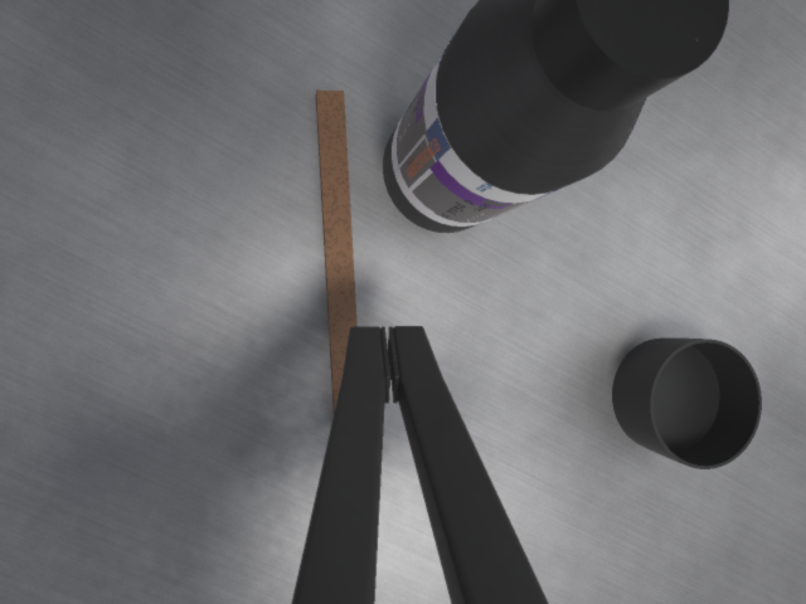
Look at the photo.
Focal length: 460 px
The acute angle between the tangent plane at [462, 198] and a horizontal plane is 90 degrees.
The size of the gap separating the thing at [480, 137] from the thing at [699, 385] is 8 centimeters.
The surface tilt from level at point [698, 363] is 0 degrees.
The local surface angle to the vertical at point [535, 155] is 29 degrees.
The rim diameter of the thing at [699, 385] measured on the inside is 5 centimeters.
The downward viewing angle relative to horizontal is 75 degrees.
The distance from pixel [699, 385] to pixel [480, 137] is 16 centimeters.
